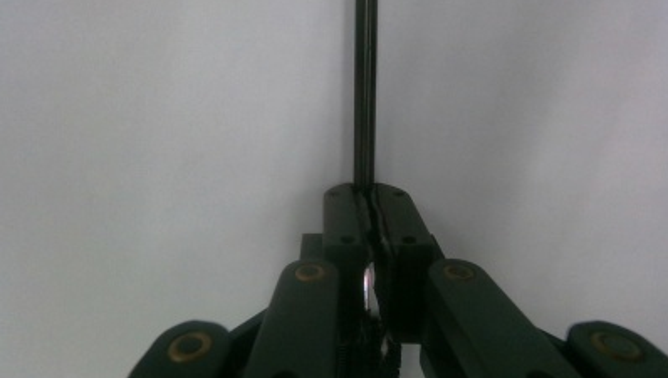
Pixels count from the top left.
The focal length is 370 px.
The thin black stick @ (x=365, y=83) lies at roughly 10 cm from the camera.
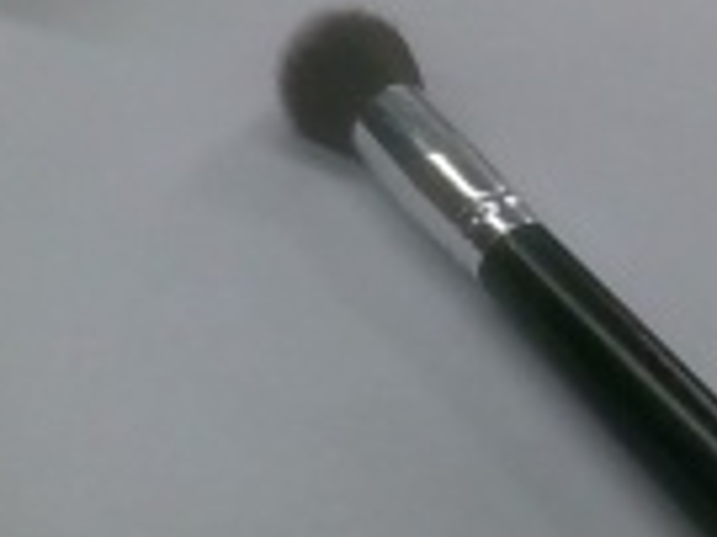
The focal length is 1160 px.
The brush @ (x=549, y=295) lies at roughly 21 cm from the camera.
